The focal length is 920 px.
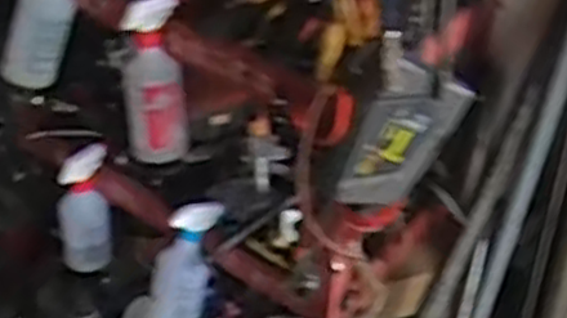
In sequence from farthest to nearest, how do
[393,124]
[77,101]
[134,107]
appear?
1. [77,101]
2. [134,107]
3. [393,124]

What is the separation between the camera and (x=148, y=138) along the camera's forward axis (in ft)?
4.150

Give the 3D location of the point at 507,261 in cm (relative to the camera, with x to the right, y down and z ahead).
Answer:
(35.3, 16.3, 143.5)

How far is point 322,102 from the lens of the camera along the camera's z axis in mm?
995

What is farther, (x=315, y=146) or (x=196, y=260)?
(x=196, y=260)

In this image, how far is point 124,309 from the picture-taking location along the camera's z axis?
1.708 metres

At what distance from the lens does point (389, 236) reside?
130.5 centimetres

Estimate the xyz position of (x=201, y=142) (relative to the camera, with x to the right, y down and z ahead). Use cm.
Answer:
(-13.4, -2.8, 152.6)

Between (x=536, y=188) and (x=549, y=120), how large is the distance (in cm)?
12.6

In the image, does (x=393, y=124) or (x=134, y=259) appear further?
(x=134, y=259)

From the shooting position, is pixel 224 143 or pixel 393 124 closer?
pixel 393 124

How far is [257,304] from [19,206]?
45.8 centimetres

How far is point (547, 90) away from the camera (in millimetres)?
1228

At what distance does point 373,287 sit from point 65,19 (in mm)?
575

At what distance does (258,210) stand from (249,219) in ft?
0.091

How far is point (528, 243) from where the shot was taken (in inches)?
55.07

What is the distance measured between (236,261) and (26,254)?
20.70 inches

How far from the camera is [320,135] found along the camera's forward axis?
40.09 inches

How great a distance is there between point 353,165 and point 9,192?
839 mm

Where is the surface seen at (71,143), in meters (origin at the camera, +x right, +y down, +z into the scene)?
(-0.365, -0.027, 1.617)

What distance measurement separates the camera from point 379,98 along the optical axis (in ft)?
3.222

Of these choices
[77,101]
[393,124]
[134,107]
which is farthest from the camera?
[77,101]

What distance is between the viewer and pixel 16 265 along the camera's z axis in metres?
1.753
